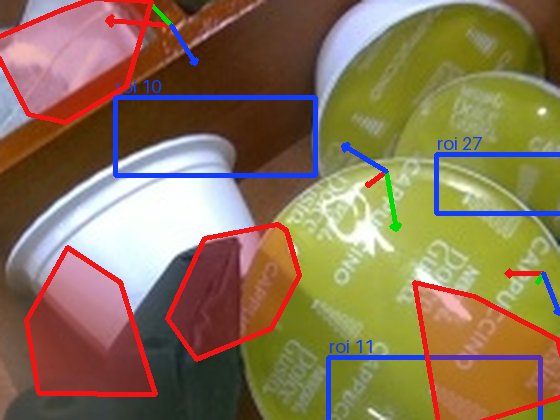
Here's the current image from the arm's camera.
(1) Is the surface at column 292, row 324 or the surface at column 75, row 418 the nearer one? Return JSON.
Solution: {"answer": "surface at column 75, row 418"}
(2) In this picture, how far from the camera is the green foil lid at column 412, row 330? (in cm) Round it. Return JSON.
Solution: {"answer_cm": 8}
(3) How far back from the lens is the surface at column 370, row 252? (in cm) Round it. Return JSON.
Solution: {"answer_cm": 9}
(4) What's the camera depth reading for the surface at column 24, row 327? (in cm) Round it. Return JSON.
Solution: {"answer_cm": 12}
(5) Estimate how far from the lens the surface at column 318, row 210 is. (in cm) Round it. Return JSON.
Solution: {"answer_cm": 9}
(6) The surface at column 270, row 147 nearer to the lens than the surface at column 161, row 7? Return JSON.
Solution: {"answer": false}
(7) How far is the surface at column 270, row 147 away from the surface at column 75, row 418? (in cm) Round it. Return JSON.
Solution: {"answer_cm": 11}
